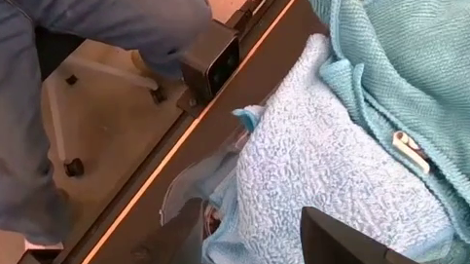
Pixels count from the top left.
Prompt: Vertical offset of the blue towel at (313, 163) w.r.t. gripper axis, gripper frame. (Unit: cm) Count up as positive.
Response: 0.4

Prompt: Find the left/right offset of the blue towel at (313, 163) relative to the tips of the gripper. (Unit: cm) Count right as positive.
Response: 3.0

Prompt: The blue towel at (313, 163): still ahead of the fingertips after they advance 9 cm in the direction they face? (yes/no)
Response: no

